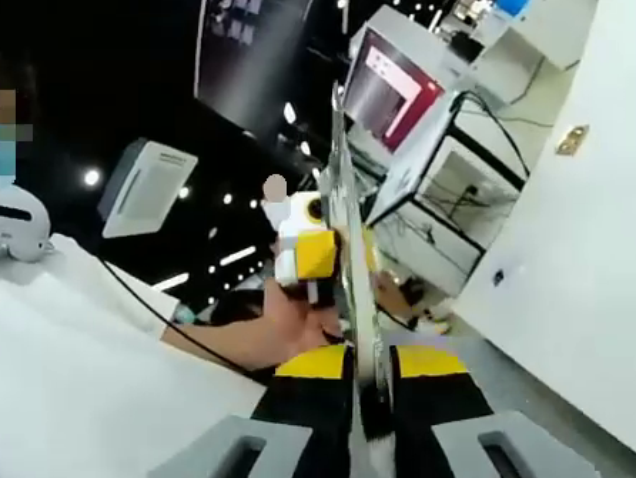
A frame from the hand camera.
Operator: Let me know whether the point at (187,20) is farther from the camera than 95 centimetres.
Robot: yep
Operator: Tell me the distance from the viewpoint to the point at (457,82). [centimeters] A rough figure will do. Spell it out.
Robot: three hundred fifty-six centimetres
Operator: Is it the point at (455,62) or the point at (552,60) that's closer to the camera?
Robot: the point at (552,60)
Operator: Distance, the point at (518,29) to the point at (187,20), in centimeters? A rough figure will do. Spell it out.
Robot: two hundred ninety-seven centimetres
